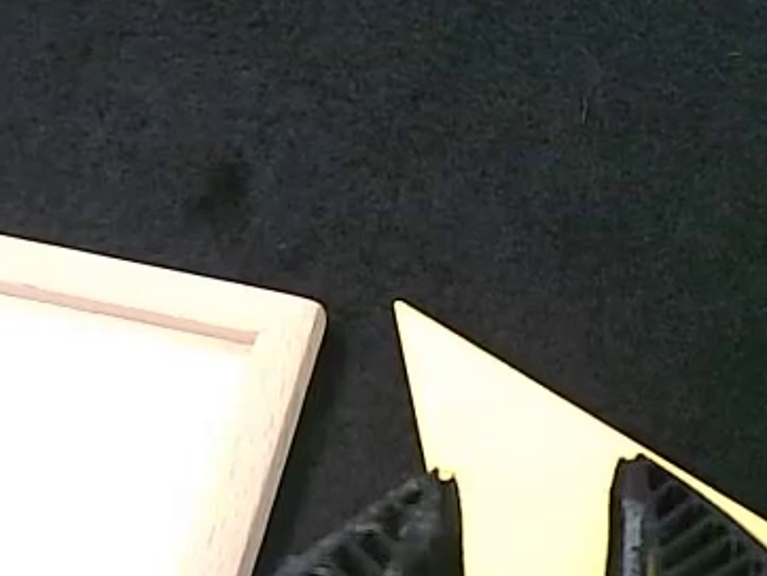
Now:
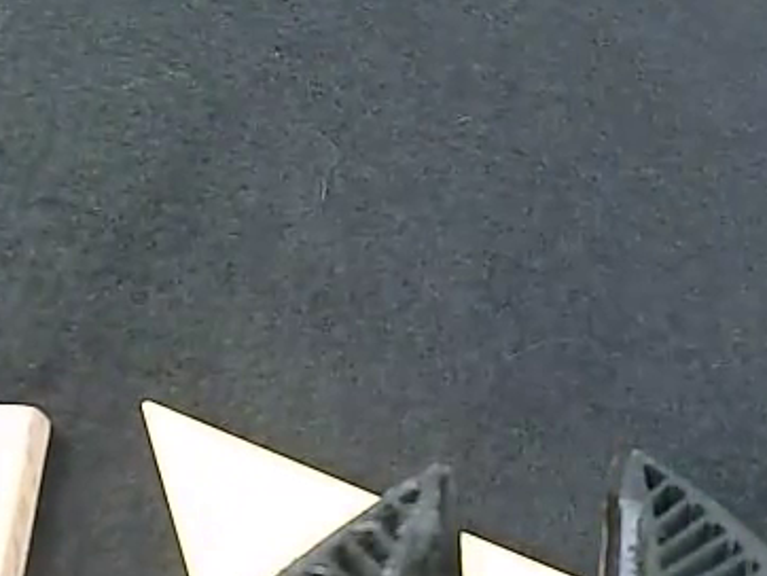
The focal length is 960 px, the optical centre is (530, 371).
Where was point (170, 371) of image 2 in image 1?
[417, 273]
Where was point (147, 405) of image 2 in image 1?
[399, 305]
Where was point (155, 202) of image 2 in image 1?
[414, 98]
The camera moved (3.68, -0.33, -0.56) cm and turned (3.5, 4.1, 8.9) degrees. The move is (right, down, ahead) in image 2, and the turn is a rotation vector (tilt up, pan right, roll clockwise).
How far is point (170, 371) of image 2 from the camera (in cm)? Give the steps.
Same point in image 1: (417, 273)
Lens distortion: small
Corrected for the turn = (417, 273) rotated by (-3.5, -4.1, -8.9) degrees = (338, 355)
Shift in x = 338 − 170 = 168 px
Pixels from centre = 338 − 530 = -192 px
Depth = (focal length × move right − pixels from centre × move ahead) / shift = (960 × 3.68 − (-192) × (-0.56)) / 168 = (3532.8 − 107.52) / 168 = 3425.28 / 168 = 20.4 cm
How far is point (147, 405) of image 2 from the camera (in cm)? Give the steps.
Same point in image 1: (399, 305)
Lens distortion: small
Corrected for the turn = (399, 305) rotated by (-3.5, -4.1, -8.9) degrees = (325, 390)
Shift in x = 325 − 147 = 178 px
Pixels from centre = 325 − 530 = -205 px
Depth = (focal length × move right − pixels from centre × move ahead) / shift = (960 × 3.68 − (-205) × (-0.56)) / 178 = (3532.8 − 114.8) / 178 = 3418 / 178 = 19.2 cm
